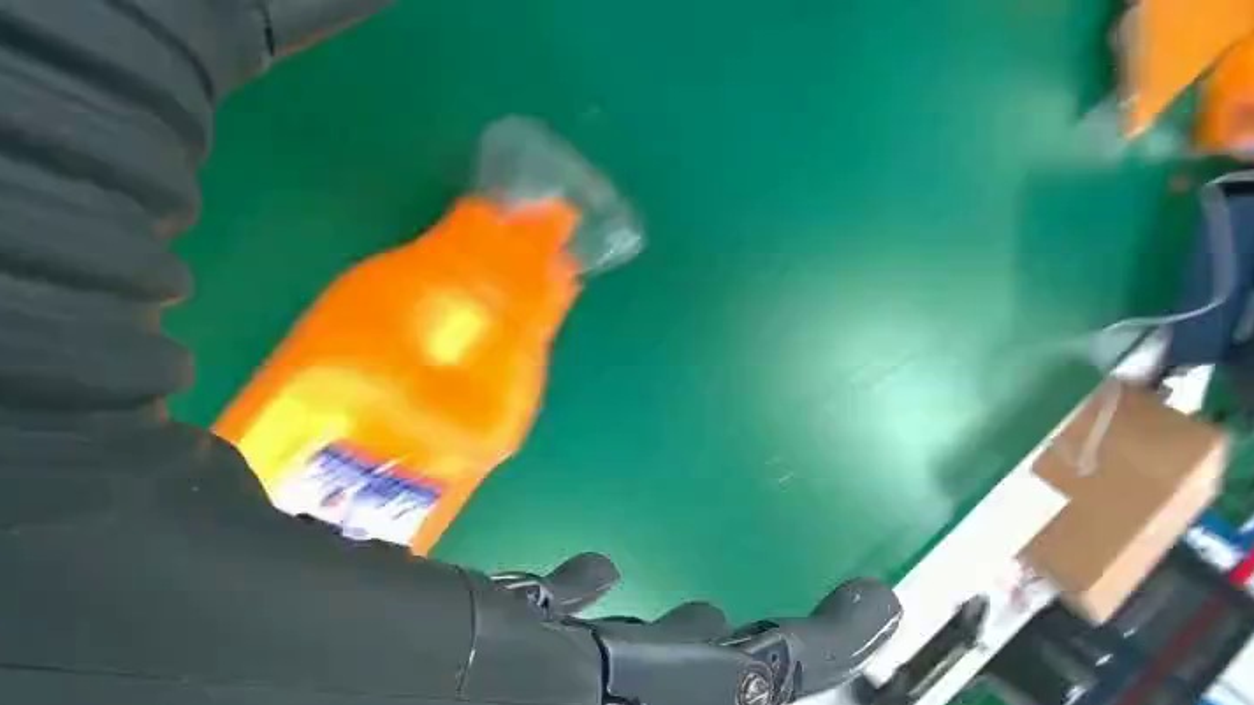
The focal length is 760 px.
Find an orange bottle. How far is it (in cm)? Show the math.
Location: (384, 408)
Edge pixels: (355, 266), (531, 420)
Apparent size = sqrt((531 - 355)^2 + (420 - 266)^2) = 234 px
Real size: about 7.0 cm
Distance = focal length * real size / apparent size = 760 * 7.0 / 234 = 22.7 cm
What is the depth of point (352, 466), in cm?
22.6
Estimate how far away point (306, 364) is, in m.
0.21
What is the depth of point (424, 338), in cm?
22.3
